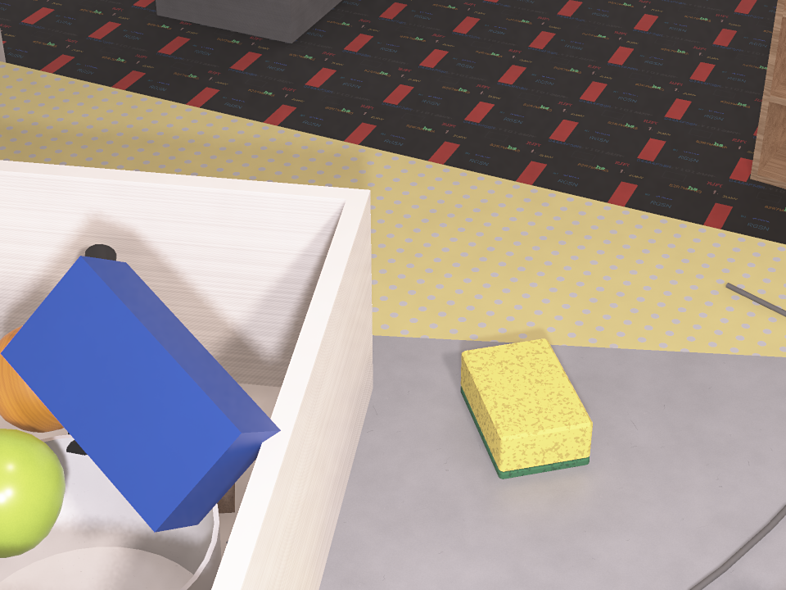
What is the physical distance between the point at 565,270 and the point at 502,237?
69 millimetres

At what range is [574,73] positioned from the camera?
2.870 meters

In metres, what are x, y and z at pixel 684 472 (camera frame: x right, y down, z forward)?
(0.200, 0.122, 1.044)

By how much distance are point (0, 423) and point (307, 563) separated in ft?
0.977

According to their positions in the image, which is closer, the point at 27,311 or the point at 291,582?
the point at 291,582

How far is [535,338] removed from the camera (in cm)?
116.8

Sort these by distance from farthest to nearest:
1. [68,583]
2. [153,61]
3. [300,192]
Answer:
[153,61]
[300,192]
[68,583]

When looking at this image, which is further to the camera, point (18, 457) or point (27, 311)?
point (27, 311)

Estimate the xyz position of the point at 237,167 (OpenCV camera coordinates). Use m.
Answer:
(-0.141, -0.115, 1.379)

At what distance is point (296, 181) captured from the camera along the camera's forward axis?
1359mm

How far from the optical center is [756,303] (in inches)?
47.45

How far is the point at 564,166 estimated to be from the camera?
8.497 feet

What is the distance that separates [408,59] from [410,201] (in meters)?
1.630

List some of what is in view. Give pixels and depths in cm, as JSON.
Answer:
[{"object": "block", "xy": [138, 393], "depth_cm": 80.0}]

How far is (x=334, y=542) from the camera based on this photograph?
0.990m

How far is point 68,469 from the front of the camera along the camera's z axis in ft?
3.082

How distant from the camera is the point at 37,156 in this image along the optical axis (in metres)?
1.397

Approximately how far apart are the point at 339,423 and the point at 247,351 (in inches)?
5.81
